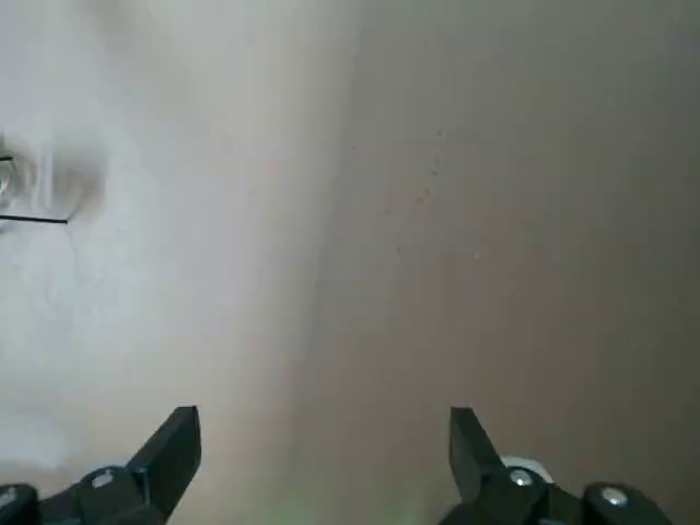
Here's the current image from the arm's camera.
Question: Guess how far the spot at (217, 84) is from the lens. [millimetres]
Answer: Approx. 574 mm.

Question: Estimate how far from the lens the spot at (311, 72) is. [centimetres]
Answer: Approx. 57.3 cm.

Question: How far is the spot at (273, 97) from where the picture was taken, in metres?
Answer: Approx. 0.577 m.

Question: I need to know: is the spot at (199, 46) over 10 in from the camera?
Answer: Yep.

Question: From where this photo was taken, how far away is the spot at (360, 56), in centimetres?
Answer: Approx. 57.0 cm.

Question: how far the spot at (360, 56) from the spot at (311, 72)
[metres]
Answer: Approx. 0.070 m.

